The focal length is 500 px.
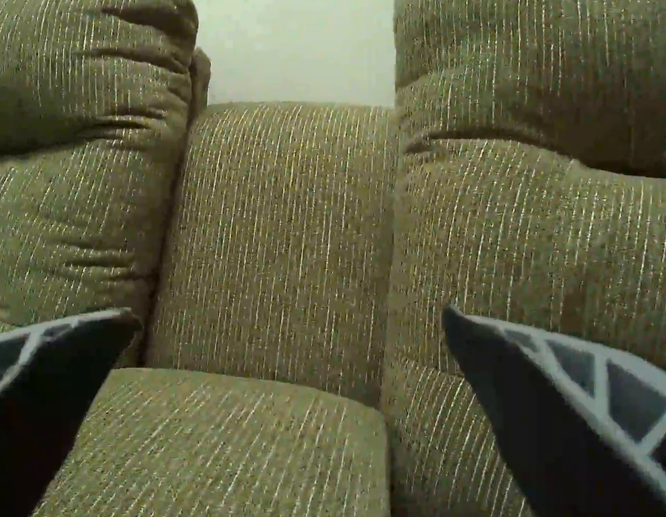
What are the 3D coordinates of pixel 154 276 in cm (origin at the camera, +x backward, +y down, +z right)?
(-62.0, 2.7, -22.5)

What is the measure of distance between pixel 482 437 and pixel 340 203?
0.300 m

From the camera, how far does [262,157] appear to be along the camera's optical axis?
0.632 metres

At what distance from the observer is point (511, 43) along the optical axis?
1.516 feet

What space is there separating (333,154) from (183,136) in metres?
0.207

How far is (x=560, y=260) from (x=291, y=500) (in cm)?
29.1

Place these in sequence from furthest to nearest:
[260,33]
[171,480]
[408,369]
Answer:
1. [260,33]
2. [408,369]
3. [171,480]

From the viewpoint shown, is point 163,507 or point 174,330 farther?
point 174,330

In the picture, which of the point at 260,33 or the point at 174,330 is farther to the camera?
the point at 260,33

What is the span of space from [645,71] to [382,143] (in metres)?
0.309

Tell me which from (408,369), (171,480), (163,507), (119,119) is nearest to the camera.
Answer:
(163,507)

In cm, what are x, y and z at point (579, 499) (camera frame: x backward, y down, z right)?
(-7.7, 3.7, 3.8)

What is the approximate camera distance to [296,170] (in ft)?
2.051

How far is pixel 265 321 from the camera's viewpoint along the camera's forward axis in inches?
23.88

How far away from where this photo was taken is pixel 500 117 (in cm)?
47.7

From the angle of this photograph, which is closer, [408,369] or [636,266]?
[636,266]

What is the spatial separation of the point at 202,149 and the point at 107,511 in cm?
46.0

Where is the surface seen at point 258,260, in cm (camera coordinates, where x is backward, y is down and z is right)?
(-61.3, 0.4, -8.9)

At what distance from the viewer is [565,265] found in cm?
43.7

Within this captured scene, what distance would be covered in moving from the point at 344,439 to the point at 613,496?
1.251 feet

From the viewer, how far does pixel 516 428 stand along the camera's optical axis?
92 millimetres

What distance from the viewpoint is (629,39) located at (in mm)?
413

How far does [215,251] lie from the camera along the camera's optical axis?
0.618 meters
